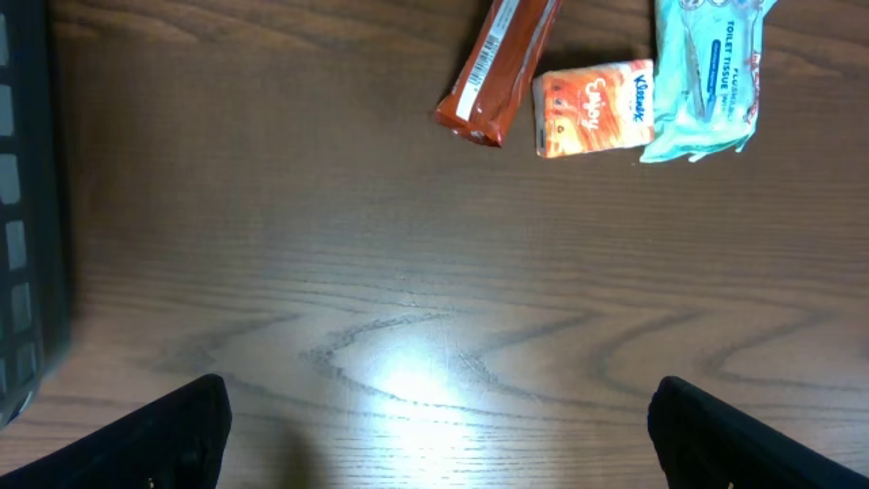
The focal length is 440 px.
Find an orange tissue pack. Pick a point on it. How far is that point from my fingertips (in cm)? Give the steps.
Where the fingertips would meet: at (434, 401), depth ≈ 9.5 cm
Orange tissue pack: at (594, 110), depth ≈ 27.9 cm
Forward = object depth − fingertip depth = 27.9 − 9.5 = 18.4 cm
Right of the fingertips ≈ 9.9 cm
Down from the fingertips ≈ -11.9 cm
Distance = √(forward² + right² + down²) = √(18.4² + 9.9² + (-11.9)²) = 24.0 cm
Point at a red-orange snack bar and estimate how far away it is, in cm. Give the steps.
Pixel: (497, 68)
Opposite edges: (473, 49), (531, 78)
Apparent size = √((531 − 473)² + (78 − 49)²) = 65 px
Physical size ≈ 4.1 cm
Distance = focal length × physical size ÷ apparent size = 440 × 4.1 ÷ 65 = 27.8 cm
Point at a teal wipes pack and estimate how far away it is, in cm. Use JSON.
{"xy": [705, 75], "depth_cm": 27.3}
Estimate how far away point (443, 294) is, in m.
0.32
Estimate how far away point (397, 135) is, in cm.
30.2
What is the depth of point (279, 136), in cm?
29.6
